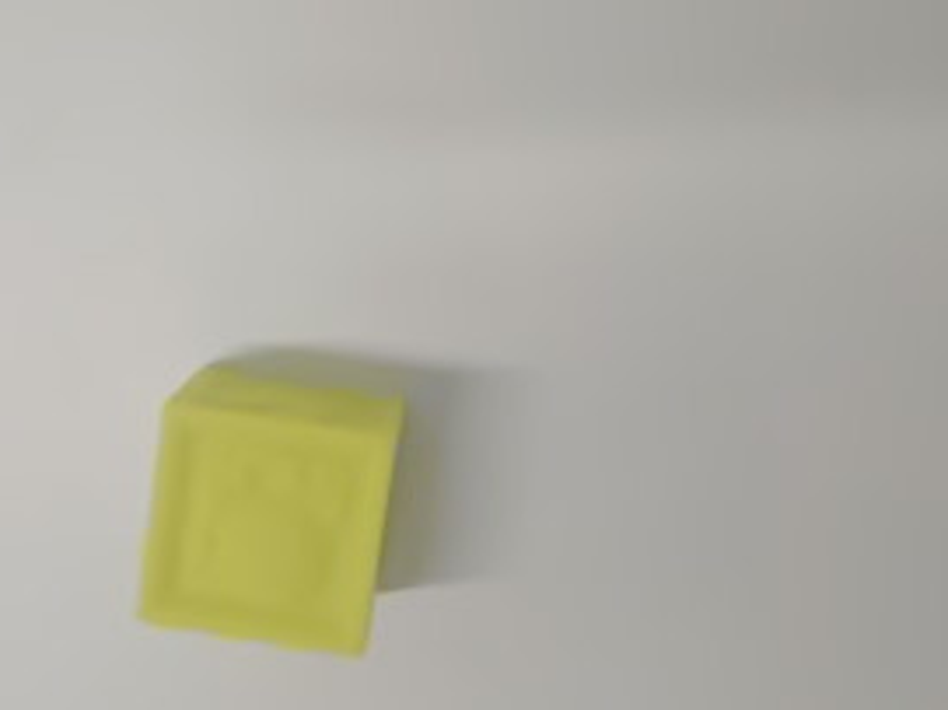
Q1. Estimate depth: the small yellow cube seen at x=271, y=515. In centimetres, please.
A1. Somewhere near 41.4 centimetres.

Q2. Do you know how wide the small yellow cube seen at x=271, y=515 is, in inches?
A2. 2.1 inches

